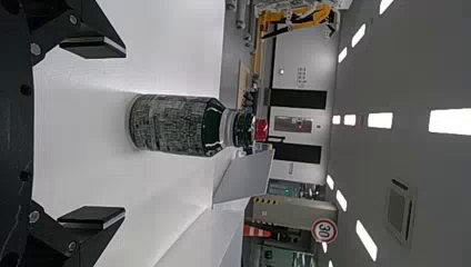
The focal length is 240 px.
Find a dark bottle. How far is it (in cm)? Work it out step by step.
Position in the image: (183, 125)
Opposite edges: (128, 122), (253, 129)
Apparent size = √((253 − 128)² + (129 − 122)²) = 125 px
True size ≈ 13.4 cm
Depth = focal length × true size / apparent size = 240 × 13.4 / 125 = 25.7 cm
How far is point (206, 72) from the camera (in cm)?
50.9
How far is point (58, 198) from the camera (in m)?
0.200
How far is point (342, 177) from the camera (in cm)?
749.2
